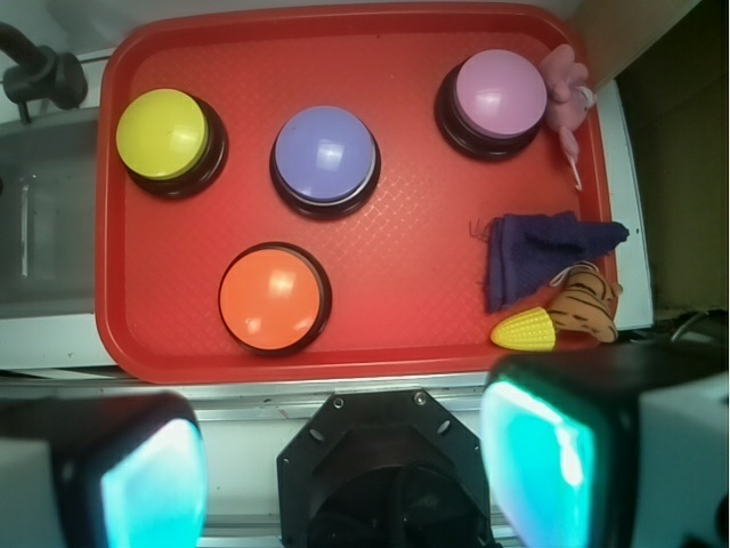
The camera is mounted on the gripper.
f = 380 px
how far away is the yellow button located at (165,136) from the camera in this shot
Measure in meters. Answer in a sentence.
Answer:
The estimated depth of the yellow button located at (165,136) from the camera is 0.267 meters.
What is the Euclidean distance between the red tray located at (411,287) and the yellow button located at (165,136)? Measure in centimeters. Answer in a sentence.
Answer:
A string stretched from the red tray located at (411,287) to the yellow button located at (165,136) would measure 21.5 centimeters.
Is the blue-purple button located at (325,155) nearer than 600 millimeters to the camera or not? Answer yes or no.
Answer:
Yes.
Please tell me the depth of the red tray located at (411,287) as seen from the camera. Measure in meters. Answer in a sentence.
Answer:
The camera is separated from the red tray located at (411,287) by 0.296 meters.
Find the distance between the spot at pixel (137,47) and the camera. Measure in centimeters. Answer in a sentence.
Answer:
From where the picture was taken, the spot at pixel (137,47) is about 29.9 centimeters away.
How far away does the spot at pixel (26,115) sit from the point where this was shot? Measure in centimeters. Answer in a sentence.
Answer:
Along the camera's viewing axis, the spot at pixel (26,115) is 30.2 centimeters out.
